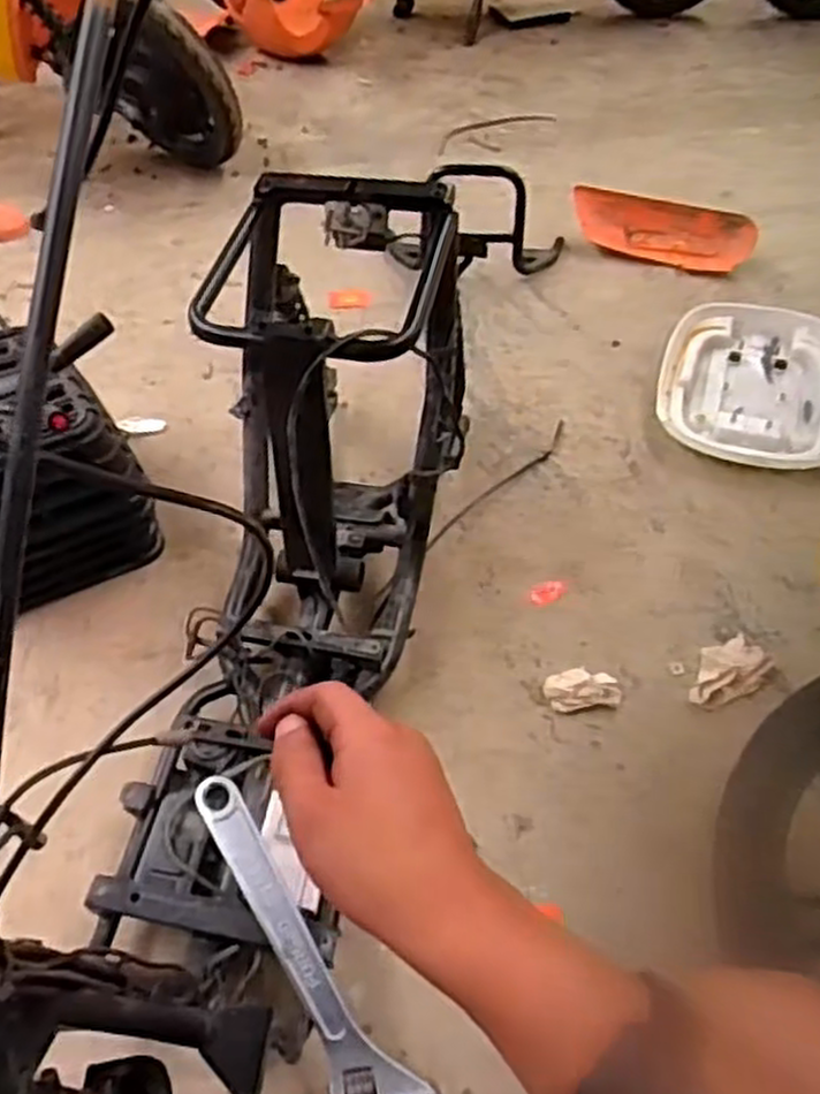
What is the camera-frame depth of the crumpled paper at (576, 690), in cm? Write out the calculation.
Opposite edges: (542, 695), (621, 684)
Physical span parallel to the image plane ≈ 9.4 cm
Span in pixels = √((621 − 542)² + (695 − 684)²) = 80 px
Focal length ≈ 880 px
Depth = focal length × physical span / span in pixels = 880 × 9.4 / 80 = 103.4 cm
